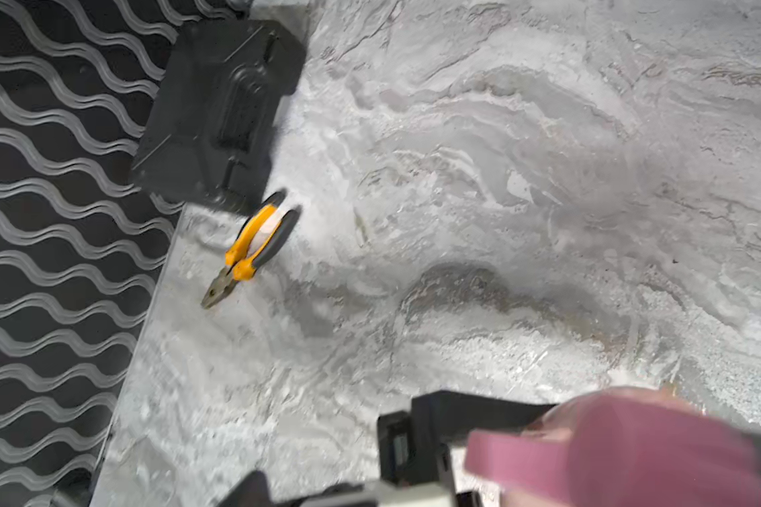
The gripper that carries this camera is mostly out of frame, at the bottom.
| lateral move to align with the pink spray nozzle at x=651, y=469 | right: 32 mm |
